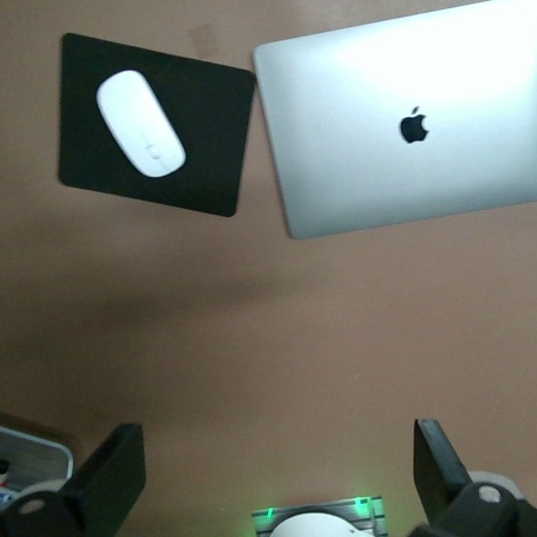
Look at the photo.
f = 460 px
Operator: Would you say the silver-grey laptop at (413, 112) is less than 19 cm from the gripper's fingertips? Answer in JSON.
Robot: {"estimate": false}
